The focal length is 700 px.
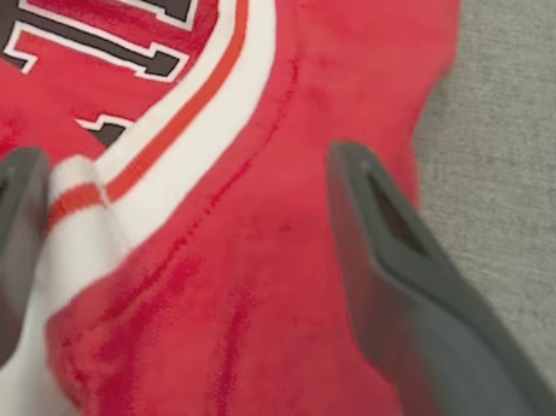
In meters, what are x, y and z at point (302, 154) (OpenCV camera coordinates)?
(0.005, -0.012, 0.157)

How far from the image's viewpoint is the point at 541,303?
0.16 metres

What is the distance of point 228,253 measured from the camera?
0.13 m

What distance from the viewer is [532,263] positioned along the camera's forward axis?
170mm

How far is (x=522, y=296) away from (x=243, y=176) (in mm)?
66

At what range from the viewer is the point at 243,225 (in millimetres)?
140

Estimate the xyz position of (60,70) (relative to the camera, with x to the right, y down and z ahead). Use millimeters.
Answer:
(-60, -38, 187)

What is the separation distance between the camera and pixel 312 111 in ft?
0.55

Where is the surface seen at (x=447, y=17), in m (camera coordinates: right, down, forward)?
(0.047, -0.053, 0.201)

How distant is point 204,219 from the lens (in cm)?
13.8

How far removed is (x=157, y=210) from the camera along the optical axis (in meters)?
0.14

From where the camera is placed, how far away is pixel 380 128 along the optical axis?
167 mm

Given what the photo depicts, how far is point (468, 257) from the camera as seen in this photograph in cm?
16.9

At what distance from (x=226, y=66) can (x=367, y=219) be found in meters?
0.09
